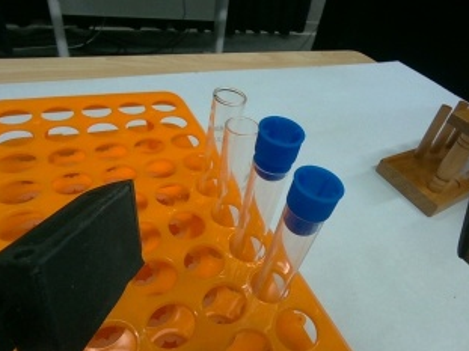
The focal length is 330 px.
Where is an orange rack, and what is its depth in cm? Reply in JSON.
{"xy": [62, 145], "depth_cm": 18.5}
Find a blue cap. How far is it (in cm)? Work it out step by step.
Position in the image: (281, 133)
Opposite edges: (273, 172), (284, 117)
Size in the image = sqrt((284 - 273)^2 + (172 - 117)^2) = 56 px
True size ≈ 2.0 cm
Depth = focal length * true size / size in the image = 330 * 2.0 / 56 = 11.8 cm
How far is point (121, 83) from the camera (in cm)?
33.6
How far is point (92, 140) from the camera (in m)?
0.193
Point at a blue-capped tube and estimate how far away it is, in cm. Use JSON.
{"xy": [315, 192], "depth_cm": 10.1}
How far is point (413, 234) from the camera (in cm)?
26.4
